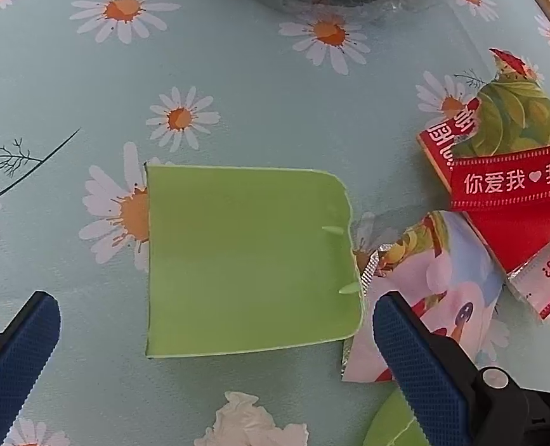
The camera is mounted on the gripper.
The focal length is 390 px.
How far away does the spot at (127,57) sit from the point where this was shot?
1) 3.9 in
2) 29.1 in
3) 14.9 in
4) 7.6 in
4)
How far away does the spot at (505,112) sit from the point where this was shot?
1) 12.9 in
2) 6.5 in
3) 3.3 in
2)
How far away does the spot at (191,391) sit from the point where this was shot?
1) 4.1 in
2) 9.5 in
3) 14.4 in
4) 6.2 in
4)
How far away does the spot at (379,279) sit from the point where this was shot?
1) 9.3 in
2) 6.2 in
2)
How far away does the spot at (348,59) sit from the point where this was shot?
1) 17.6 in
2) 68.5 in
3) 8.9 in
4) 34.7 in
3)
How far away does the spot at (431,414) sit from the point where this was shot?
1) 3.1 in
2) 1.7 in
1)
